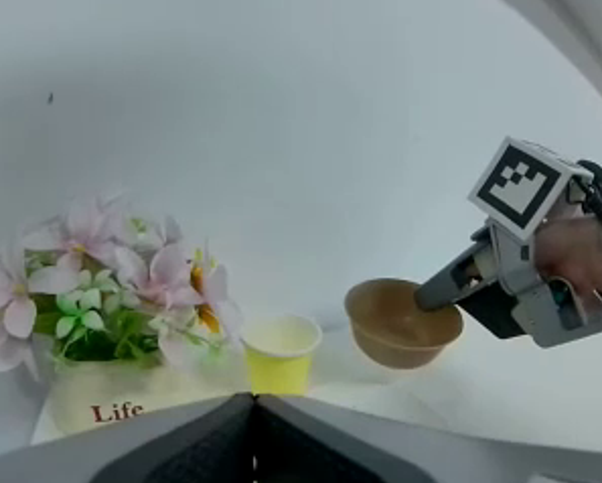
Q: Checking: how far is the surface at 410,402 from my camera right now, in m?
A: Estimated at 0.280 m.
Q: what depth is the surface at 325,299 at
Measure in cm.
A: Close to 40.4 cm.
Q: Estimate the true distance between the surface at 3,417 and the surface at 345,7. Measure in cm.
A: About 64.6 cm apart.
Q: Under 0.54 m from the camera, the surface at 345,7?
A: yes
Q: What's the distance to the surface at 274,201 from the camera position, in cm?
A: I'd estimate 33.9 cm.
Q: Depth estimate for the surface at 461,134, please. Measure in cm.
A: It's about 45.6 cm away.
